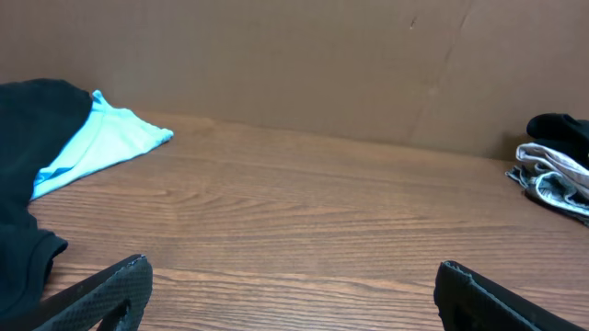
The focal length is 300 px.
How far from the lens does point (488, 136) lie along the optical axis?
0.70 meters

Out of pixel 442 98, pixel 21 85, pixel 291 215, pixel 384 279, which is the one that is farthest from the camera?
pixel 442 98

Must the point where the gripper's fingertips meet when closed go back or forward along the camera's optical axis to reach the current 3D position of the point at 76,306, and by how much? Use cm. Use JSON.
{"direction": "back", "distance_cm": 3.2}

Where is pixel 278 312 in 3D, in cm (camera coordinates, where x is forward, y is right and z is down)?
(26.4, -1.5, 13.0)

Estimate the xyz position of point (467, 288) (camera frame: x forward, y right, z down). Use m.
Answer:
(0.079, 0.046, 0.033)

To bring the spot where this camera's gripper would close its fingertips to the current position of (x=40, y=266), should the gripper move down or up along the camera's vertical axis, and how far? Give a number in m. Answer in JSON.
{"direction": "down", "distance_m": 0.041}

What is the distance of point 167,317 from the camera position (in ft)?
0.79

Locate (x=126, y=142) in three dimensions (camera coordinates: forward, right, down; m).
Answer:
(0.439, -0.250, -0.034)

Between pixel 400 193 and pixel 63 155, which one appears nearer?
pixel 63 155

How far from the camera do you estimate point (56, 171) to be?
349mm

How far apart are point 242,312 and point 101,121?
15.36 inches

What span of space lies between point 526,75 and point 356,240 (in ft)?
1.84

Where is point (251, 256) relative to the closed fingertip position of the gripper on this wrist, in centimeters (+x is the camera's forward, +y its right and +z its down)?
(21.7, -4.5, 6.0)

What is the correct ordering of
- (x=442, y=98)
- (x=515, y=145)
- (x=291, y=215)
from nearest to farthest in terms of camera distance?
(x=291, y=215) → (x=442, y=98) → (x=515, y=145)

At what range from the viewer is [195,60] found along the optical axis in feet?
1.73

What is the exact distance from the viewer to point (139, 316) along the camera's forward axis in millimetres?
89

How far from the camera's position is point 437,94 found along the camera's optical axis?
0.62 m

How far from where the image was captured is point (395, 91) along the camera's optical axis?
0.60 meters

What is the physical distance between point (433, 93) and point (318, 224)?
41.9 cm

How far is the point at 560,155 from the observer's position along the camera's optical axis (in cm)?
55.5

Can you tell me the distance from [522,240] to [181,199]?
48.7 cm

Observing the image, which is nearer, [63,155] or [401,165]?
[63,155]

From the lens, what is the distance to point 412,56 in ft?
1.86

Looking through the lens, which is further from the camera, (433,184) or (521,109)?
(521,109)

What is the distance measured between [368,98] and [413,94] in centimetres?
9.6

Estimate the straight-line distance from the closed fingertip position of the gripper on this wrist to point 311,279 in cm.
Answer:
22.3

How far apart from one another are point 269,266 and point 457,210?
0.34m
